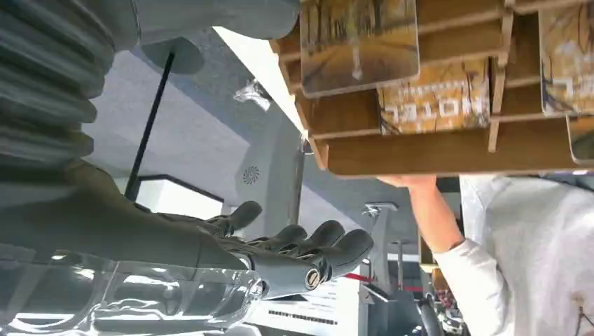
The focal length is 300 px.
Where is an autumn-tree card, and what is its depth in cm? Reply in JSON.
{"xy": [359, 36], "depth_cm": 14.4}
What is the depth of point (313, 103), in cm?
20.2
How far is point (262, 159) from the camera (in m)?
1.170
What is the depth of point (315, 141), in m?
0.206
